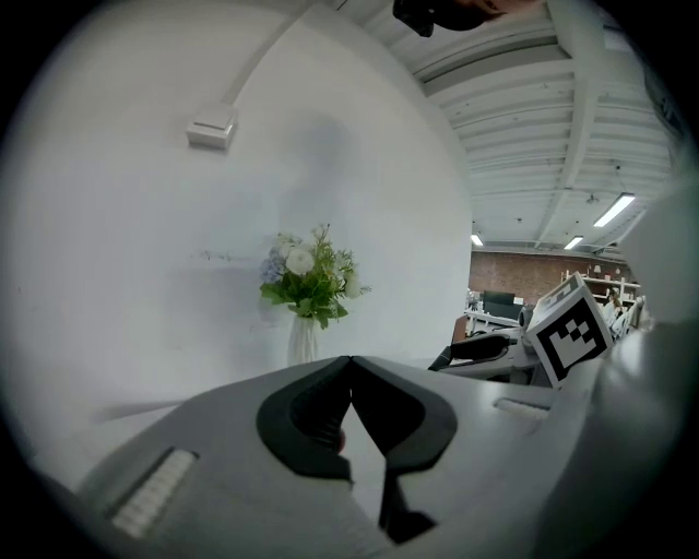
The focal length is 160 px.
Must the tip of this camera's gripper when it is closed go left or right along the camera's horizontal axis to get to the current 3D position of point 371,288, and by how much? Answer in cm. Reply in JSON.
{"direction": "right", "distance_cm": 7.1}

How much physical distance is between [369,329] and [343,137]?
64.2cm

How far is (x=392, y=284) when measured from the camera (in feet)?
2.047

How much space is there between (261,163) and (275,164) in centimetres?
3.3

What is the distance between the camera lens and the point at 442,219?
918mm

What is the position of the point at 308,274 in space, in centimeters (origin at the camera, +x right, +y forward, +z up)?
(-6.7, 27.0, 0.7)

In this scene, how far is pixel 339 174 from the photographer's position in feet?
1.387

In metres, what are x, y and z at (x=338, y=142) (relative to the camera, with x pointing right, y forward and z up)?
(-0.031, 0.406, 0.405)

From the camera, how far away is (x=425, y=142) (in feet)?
2.452

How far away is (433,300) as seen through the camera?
90.1 centimetres

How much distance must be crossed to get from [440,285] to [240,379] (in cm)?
107.6

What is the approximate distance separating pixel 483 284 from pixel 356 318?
6688 mm

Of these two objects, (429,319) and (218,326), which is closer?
(218,326)

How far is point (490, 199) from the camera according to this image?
7.664 ft

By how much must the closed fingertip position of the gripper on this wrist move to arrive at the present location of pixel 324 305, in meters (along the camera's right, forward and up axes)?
(-0.048, 0.163, 0.009)

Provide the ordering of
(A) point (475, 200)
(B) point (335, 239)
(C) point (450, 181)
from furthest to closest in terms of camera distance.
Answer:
(A) point (475, 200), (C) point (450, 181), (B) point (335, 239)

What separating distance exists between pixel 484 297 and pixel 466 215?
2436 millimetres

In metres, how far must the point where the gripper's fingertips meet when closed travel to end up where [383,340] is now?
0.566

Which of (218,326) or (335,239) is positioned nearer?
(218,326)

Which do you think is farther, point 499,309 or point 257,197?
point 499,309

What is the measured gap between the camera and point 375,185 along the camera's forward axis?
1.692ft

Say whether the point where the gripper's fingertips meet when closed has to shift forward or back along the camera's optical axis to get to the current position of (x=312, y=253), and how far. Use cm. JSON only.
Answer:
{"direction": "forward", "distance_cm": 12.7}

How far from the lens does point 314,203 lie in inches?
15.35

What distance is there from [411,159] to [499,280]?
6591mm

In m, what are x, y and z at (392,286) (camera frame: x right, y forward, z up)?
(0.171, 0.625, -0.031)

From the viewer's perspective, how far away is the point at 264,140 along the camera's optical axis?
0.945ft

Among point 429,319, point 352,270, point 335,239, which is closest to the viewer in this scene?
point 352,270
